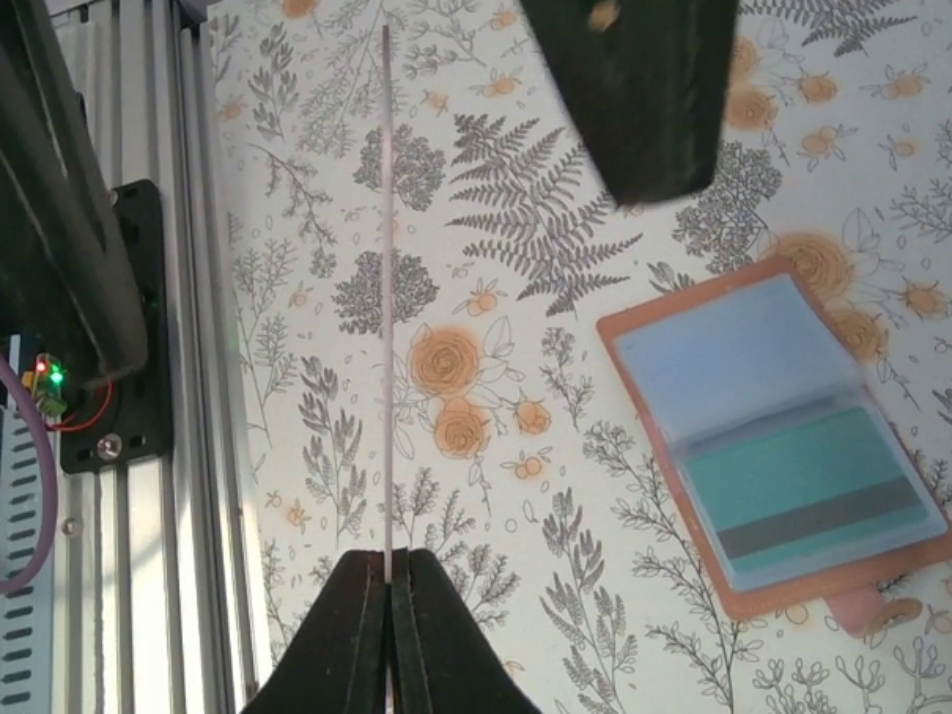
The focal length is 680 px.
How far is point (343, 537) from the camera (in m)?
0.358
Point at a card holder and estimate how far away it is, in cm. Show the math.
Location: (814, 518)
Edges: (704, 284), (851, 592)
Span in the image = sqrt((851 - 704)**2 + (592 - 284)**2) = 341 px
Physical span ~ 15.7 cm
Depth = focal length * physical span / span in the image = 680 * 15.7 / 341 = 31.3 cm
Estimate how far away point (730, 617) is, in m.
0.299
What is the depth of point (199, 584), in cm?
36.7
